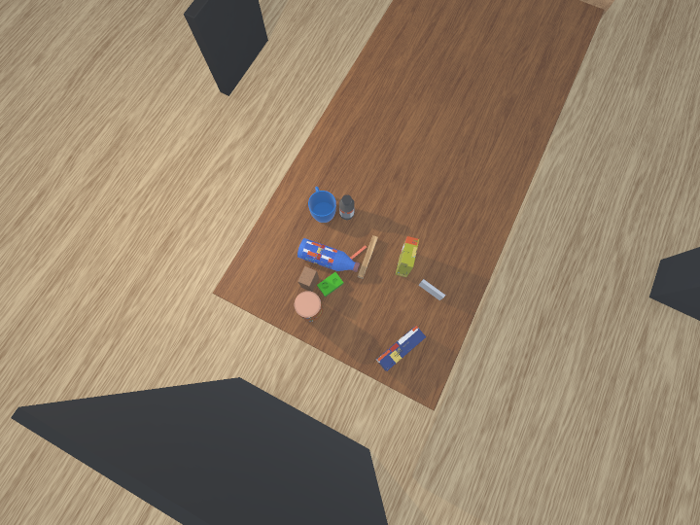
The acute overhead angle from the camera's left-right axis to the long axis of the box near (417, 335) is 39 degrees.
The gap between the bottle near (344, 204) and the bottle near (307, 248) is 11 centimetres.
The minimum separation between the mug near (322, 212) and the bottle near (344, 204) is 1 centimetre.
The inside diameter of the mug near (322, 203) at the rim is 8 centimetres.
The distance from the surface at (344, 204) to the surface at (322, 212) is 12 centimetres.
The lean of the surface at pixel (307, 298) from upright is 90 degrees.
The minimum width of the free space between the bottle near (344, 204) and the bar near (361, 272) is 9 centimetres.
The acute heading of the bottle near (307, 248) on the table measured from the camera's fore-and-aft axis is 71 degrees.
